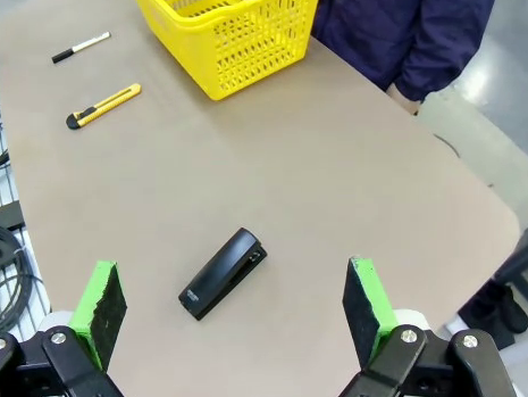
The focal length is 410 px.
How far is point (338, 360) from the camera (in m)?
0.405
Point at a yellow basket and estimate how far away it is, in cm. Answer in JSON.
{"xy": [234, 27], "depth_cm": 55.5}
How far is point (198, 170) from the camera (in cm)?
59.4
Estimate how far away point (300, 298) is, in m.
0.458
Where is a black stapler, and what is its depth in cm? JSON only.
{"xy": [236, 258], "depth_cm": 45.0}
